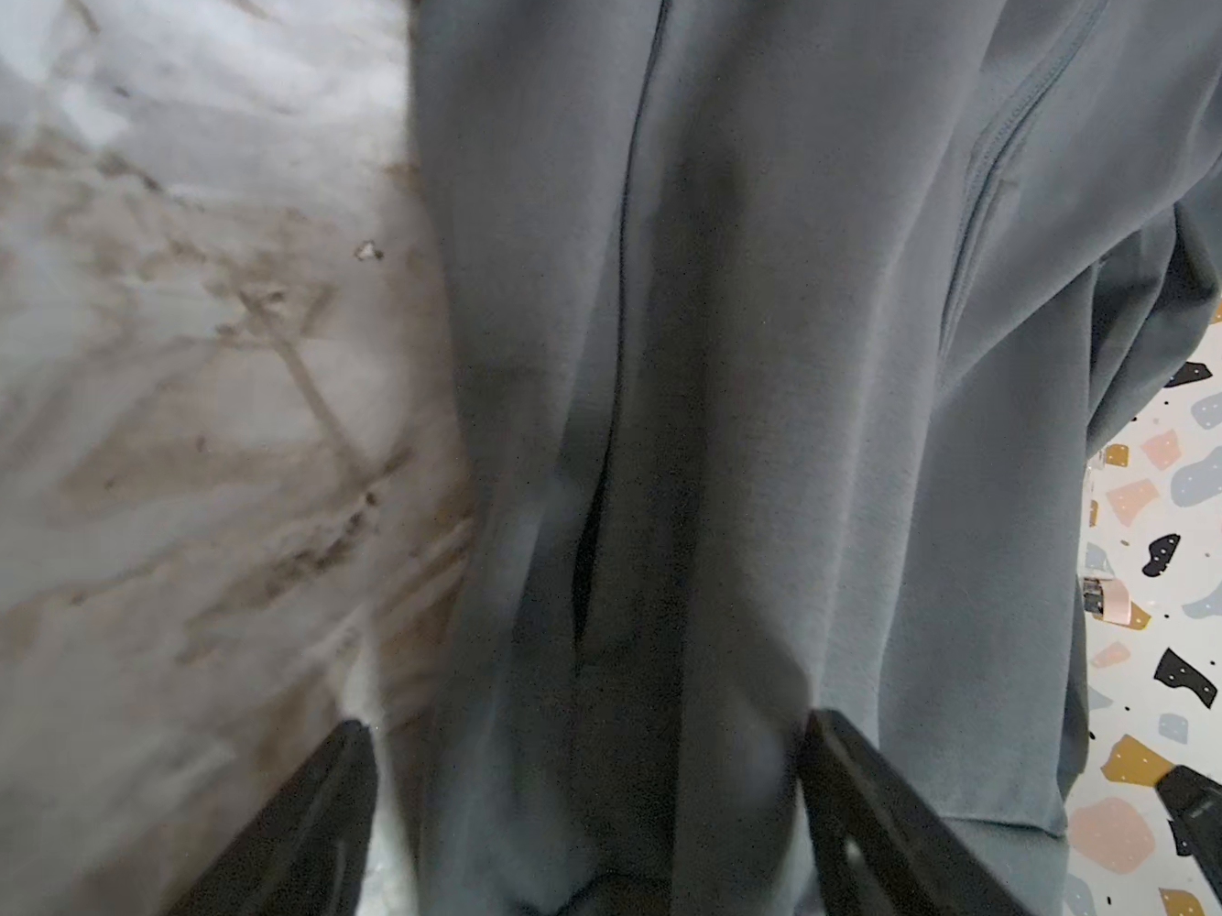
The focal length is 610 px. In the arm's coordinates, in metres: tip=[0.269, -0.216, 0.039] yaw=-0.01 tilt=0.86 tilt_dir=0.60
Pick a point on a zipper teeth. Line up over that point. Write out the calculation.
Zipper teeth: at (993, 156)
Spot straight below the gripper: (504, 714)
Offset right in the picture ≈ 0.137 m
Offset up in the picture ≈ 0.115 m
Picture right, in the arm's axes = (cos(yaw), sin(yaw)) = (cos(-0.01), sin(-0.01)) = (1.000, -0.010)
Picture up, in the arm's axes = (-sin(yaw), cos(yaw)) = (0.010, 1.000)
Move = offset right × picture right + offset up × picture up = 0.137 × (1.000, -0.010) + 0.115 × (0.010, 1.000) = (0.138, 0.114) m
New position = tip + move = (0.269, -0.216) + (0.138, 0.114) = (0.407, -0.102) m
Distance to move = √(0.138² + 0.114²) = 0.179 m
Lined up before moving (within 0.02 m)? 0.179 ≥ 0.02, so no
